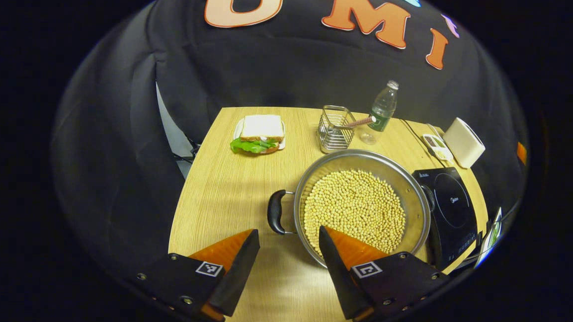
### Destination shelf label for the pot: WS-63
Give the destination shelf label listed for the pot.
The pot's destination shelf label is WS-63.

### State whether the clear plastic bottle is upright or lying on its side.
Upright, tilted by the lens

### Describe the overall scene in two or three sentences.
A light wooden table holds a metal pot of pale yellow beans, a sandwich with lettuce, a wire basket, a plastic bottle and a black cooktop. Dark fabric surrounds the table, with large colourful letters at the top. Two black and orange gripper fingers reach in from the bottom.

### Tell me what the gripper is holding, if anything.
Nothing; its fingers are open

### ok so the point at (210, 147) and the steel pot seen at (361, 208), which one is further away from the camera in this shot
the point at (210, 147)

